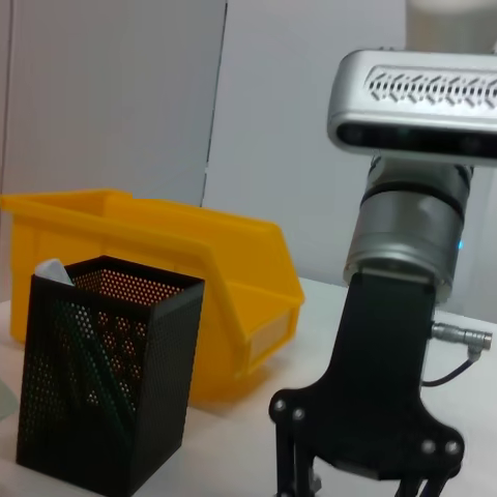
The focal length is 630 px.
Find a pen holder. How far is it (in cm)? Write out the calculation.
Position in the image: (105, 415)
Edges: (23, 366), (189, 387)
Size in pixels = √((189 − 23)² + (387 − 366)²) = 167 px
True size ≈ 9.6 cm
Depth = focal length × true size / size in pixels = 630 × 9.6 / 167 = 36.2 cm
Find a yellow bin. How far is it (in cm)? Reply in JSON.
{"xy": [214, 281], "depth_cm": 42.9}
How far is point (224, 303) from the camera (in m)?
0.430
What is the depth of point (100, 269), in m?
0.394
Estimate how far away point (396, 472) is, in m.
0.248
